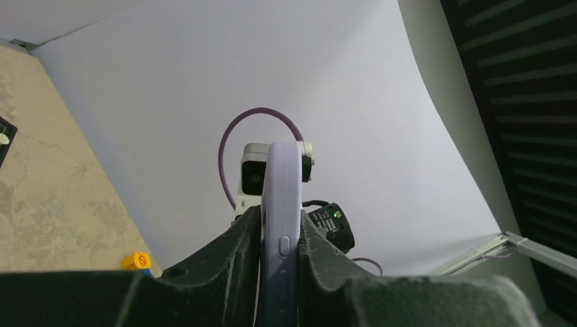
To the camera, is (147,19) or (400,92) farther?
(400,92)

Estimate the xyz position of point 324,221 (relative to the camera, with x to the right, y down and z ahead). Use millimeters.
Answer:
(35, 62, 329)

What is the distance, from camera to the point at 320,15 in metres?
0.791

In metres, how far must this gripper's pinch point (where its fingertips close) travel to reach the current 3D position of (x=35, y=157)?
0.622

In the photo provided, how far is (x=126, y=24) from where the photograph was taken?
73.7cm

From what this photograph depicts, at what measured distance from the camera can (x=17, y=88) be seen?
58.6 centimetres

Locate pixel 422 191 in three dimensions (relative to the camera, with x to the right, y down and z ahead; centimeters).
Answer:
(38.5, 7.6, 86.4)

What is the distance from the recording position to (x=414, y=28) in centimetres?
220.0

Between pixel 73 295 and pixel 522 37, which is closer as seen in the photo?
pixel 73 295

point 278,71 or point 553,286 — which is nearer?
point 278,71

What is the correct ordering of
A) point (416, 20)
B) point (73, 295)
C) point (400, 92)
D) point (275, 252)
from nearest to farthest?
point (73, 295) → point (275, 252) → point (400, 92) → point (416, 20)

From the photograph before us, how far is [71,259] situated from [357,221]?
0.676 metres

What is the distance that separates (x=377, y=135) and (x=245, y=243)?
2.602 ft

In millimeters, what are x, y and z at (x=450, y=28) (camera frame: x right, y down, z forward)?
(1214, -1058, 2236)

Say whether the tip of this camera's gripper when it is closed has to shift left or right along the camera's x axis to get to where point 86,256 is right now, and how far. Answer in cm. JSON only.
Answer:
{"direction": "left", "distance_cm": 38.6}

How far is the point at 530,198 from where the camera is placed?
2323mm

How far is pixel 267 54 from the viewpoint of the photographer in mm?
785

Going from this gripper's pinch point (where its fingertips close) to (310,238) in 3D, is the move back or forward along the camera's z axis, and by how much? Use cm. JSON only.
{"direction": "back", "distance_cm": 4.6}

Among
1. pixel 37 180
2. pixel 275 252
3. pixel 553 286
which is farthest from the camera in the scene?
pixel 553 286

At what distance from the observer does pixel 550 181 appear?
82.67 inches

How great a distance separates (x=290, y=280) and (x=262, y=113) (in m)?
0.730

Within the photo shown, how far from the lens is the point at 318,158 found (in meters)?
0.828

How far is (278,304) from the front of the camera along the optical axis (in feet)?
0.313

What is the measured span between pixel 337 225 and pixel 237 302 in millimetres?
251

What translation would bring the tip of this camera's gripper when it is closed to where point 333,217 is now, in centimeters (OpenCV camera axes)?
(5.4, 3.5, 18.6)

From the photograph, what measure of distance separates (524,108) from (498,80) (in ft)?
0.858

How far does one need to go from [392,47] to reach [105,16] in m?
0.763
